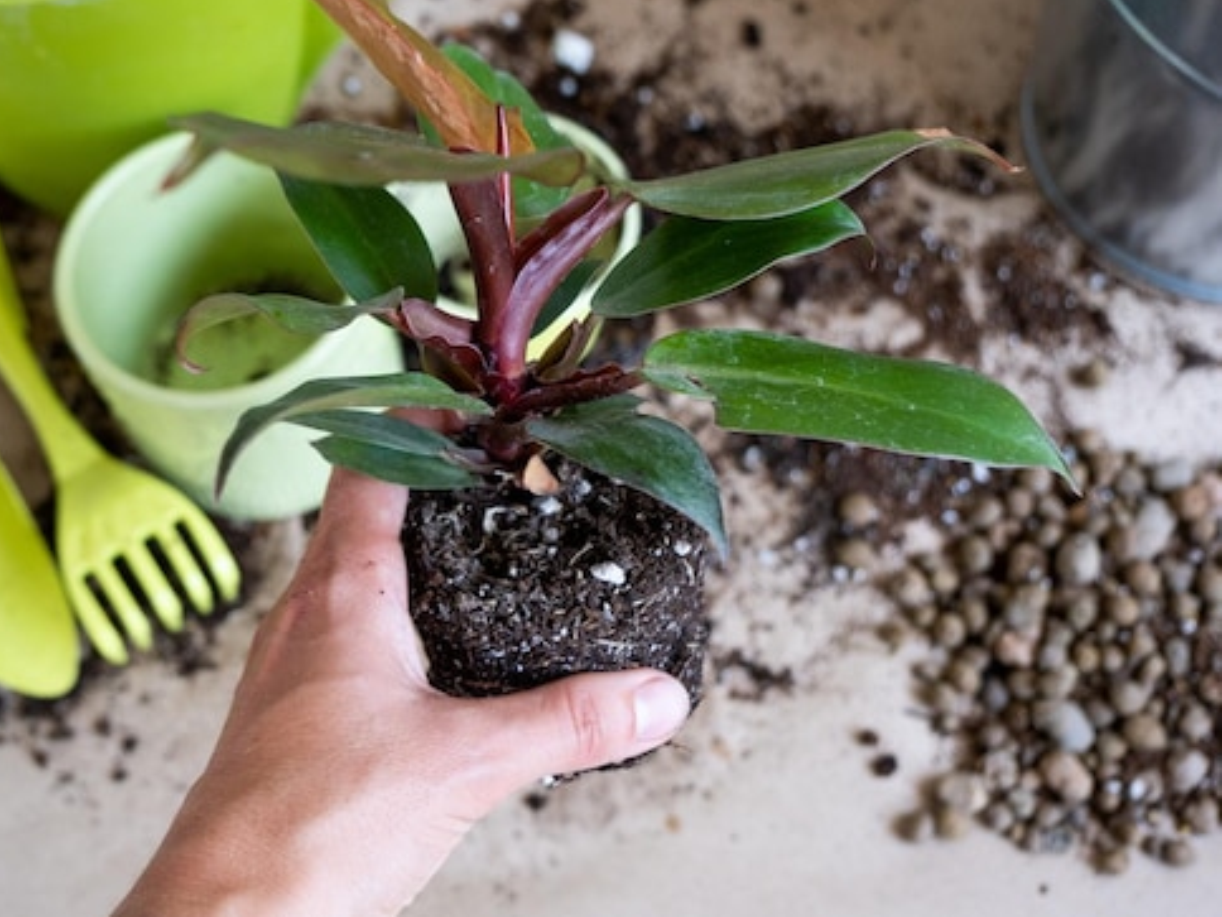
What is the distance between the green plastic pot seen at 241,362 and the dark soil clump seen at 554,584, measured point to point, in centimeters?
It's about 24.0 centimeters.
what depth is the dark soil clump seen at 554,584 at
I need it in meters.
Close to 0.651 meters.
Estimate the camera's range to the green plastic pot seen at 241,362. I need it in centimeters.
86.1 centimeters, roughly.
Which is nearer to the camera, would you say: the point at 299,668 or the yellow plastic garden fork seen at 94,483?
The point at 299,668 is the nearer one.
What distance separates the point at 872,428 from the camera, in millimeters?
Close to 604 millimeters.
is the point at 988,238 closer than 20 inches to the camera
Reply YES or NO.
NO
